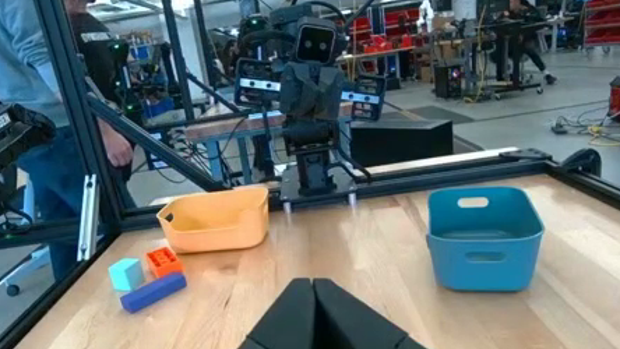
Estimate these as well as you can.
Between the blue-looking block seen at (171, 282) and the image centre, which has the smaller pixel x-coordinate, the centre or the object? The object.
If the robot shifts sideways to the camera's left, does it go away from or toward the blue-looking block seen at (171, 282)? Toward.
